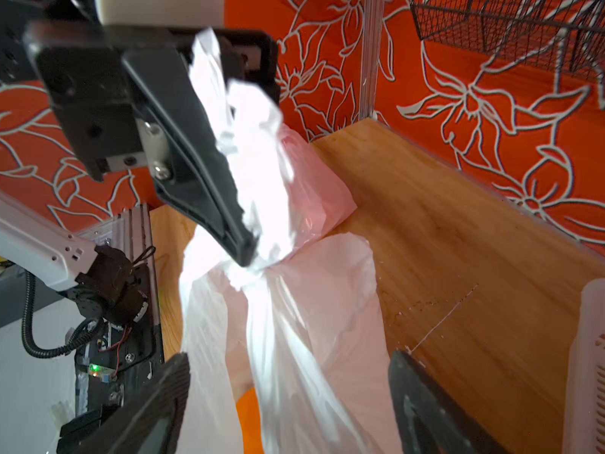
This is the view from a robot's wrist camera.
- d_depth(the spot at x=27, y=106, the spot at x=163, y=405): 39 centimeters.
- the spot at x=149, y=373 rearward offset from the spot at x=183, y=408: 31 centimeters.
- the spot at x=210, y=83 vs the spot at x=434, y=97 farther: The spot at x=434, y=97.
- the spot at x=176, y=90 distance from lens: 9 centimeters.
